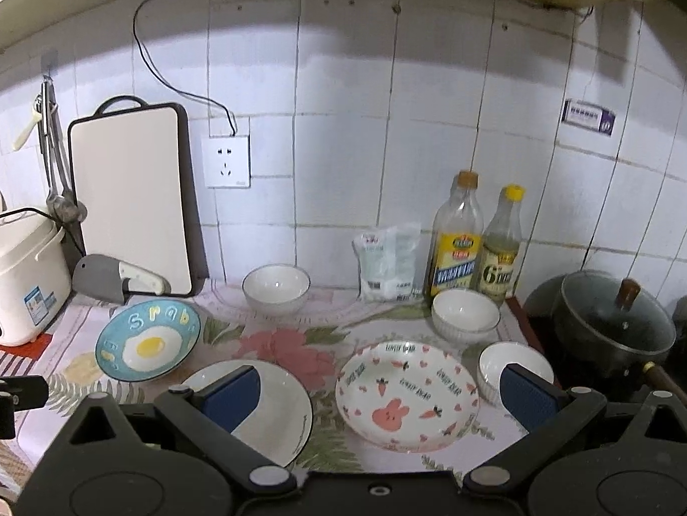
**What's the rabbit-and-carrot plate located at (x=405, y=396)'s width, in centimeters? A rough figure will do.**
about 20cm

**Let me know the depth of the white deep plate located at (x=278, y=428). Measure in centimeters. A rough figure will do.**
about 45cm

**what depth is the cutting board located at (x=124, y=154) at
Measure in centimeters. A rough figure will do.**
about 52cm

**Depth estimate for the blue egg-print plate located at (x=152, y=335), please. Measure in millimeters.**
about 554mm

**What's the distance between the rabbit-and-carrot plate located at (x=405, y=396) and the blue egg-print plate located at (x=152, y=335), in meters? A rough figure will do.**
about 0.44m

